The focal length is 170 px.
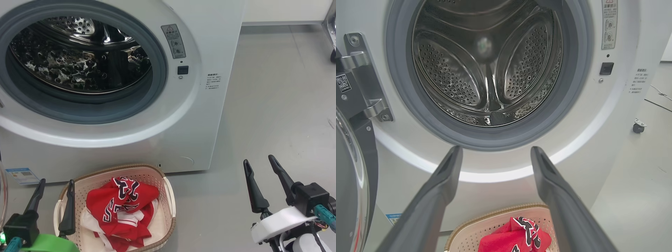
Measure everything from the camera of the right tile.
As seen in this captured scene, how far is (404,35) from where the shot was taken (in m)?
0.219

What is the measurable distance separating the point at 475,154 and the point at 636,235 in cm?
53.0

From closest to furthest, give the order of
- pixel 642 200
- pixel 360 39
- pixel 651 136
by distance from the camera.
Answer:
pixel 360 39, pixel 642 200, pixel 651 136

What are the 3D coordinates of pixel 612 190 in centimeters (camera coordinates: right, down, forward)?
(39.3, 23.5, 62.5)

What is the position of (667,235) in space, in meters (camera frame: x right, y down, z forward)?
(0.487, 0.328, 0.498)

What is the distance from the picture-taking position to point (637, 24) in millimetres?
247

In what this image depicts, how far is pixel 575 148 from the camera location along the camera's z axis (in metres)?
0.369

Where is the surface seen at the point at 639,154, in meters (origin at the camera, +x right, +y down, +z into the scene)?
(0.639, 0.135, 0.811)

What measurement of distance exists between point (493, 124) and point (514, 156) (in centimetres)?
8.4

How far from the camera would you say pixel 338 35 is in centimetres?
20.3

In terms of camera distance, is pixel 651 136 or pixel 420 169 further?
pixel 651 136

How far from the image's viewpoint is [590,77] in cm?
29.6

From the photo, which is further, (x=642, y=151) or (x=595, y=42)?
(x=642, y=151)

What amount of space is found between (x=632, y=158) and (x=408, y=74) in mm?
935

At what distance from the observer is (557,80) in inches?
12.91

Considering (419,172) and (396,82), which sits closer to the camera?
(396,82)

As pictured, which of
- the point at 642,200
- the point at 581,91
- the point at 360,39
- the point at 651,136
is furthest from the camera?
the point at 651,136

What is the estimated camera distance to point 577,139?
0.361m

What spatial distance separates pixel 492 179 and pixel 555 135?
16.7 centimetres

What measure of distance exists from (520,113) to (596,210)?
43.4 cm

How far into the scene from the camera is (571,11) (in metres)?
0.238

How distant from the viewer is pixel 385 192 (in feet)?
1.231

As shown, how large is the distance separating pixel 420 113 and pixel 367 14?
15.6cm
